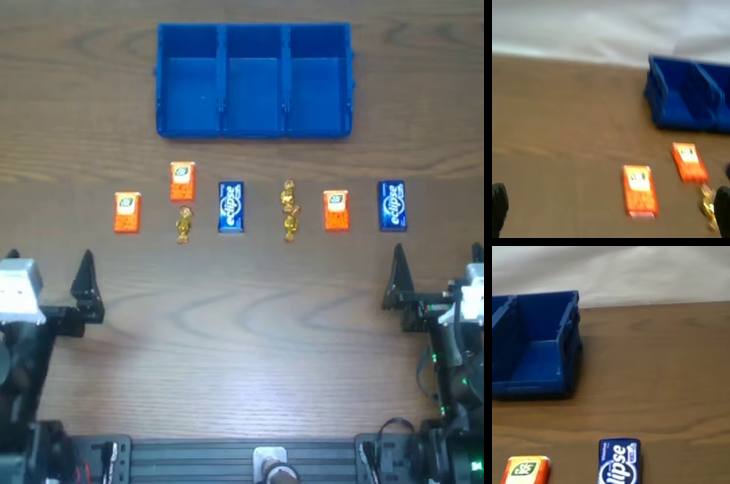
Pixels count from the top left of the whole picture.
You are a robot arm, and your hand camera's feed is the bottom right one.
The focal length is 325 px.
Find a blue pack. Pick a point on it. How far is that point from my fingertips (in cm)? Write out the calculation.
Where the fingertips would meet: pixel (615, 449), depth ≈ 9.9 cm
Blue pack: pixel (619, 480), depth ≈ 25.3 cm
Forward = object depth − fingertip depth = 25.3 − 9.9 = 15.4 cm
Right of the fingertips ≈ 0.3 cm
Down from the fingertips ≈ 7.2 cm
Distance = √(forward² + right² + down²) = √(15.4² + 0.3² + 7.2²) = 17.0 cm
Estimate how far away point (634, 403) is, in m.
0.379
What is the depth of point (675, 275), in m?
0.581
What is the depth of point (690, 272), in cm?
57.7
